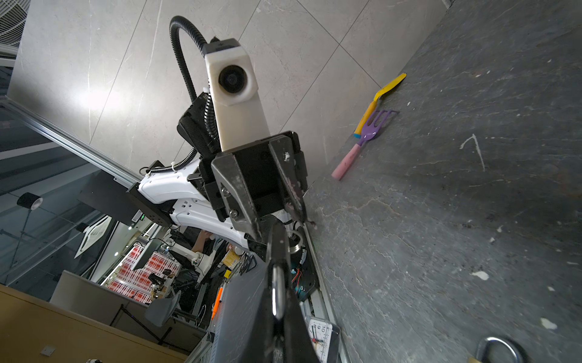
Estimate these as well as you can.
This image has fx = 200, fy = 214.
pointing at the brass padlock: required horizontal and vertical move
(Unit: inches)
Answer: Move 7.5 inches to the right and 4.5 inches down.
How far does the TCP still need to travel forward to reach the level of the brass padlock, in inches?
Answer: Roughly 1.6 inches.
